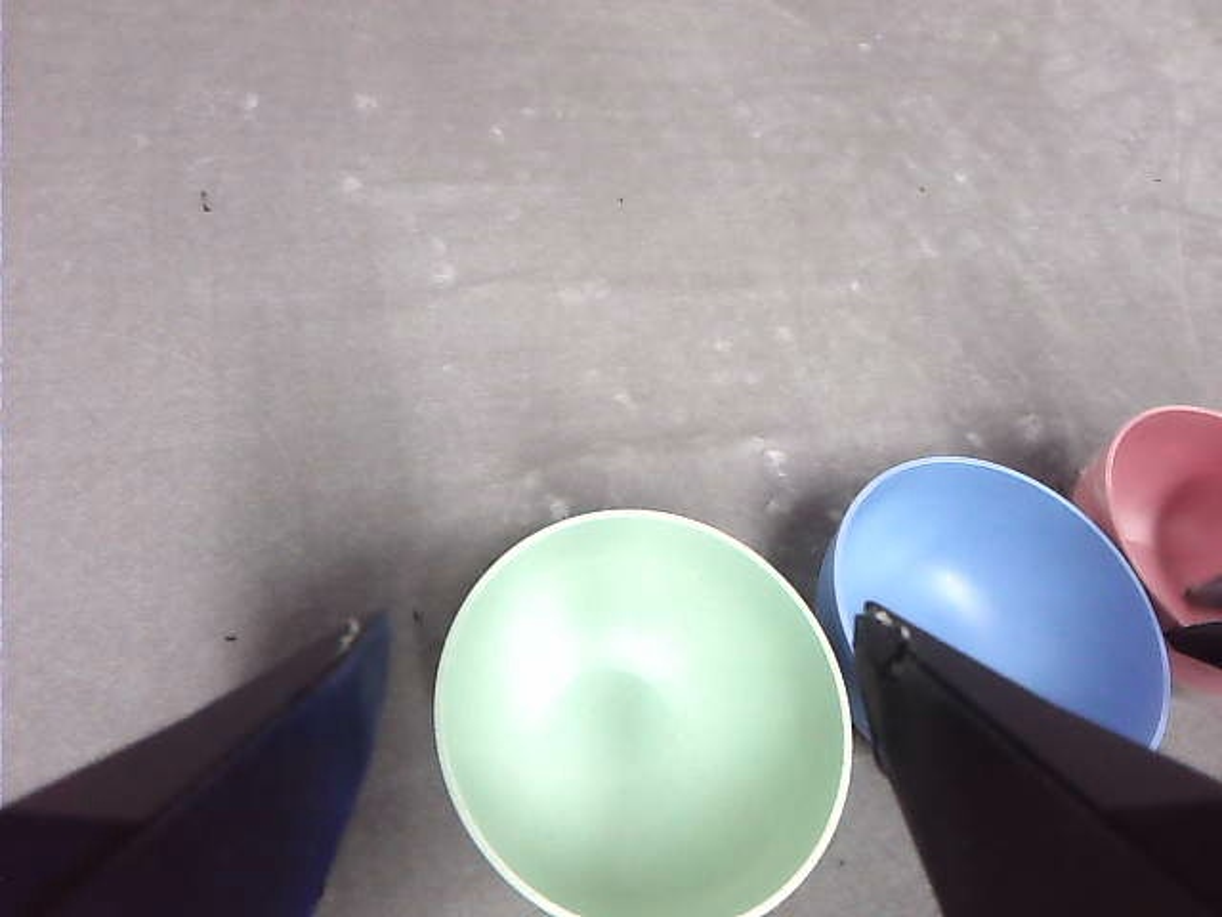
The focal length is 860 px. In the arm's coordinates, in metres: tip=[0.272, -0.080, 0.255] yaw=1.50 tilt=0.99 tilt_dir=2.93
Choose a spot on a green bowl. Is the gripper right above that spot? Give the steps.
Green bowl: at (644, 717)
Where the gripper would land: (514, 861)
Gap right in the picture ≈ 0.057 m
Gap up in the picture ≈ 0.070 m
Picture right, in the arm's axes = (cos(yaw), sin(yaw)) = (cos(1.50), sin(1.50)) = (0.071, 0.997)
Picture up, in the arm's axes = (-sin(yaw), cos(yaw)) = (-0.997, 0.071)
Move = gap right × picture right + gap up × picture up = 0.057 × (0.071, 0.997) + 0.070 × (-0.997, 0.071) = (-0.066, 0.062) m
Goal = tip + move = (0.272, -0.080) + (-0.066, 0.062) = (0.206, -0.018) m
Length of the move = √((-0.066)² + 0.062²) = 0.091 m
Lined up (within 0.02 m)? 0.091 ≥ 0.02, so no
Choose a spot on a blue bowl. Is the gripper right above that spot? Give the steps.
Blue bowl: at (995, 589)
Where the gripper would land: (514, 861)
Gap right in the picture ≈ 0.228 m
Gap up in the picture ≈ 0.137 m
Picture right, in the arm's axes = (cos(yaw), sin(yaw)) = (cos(1.50), sin(1.50)) = (0.071, 0.997)
Picture up, in the arm's axes = (-sin(yaw), cos(yaw)) = (-0.997, 0.071)
Move = gap right × picture right + gap up × picture up = 0.228 × (0.071, 0.997) + 0.137 × (-0.997, 0.071) = (-0.120, 0.237) m
Goal = tip + move = (0.272, -0.080) + (-0.120, 0.237) = (0.152, 0.157) m
Length of the move = √((-0.120)² + 0.237²) = 0.266 m
Lined up (within 0.02 m)? 0.266 ≥ 0.02, so no
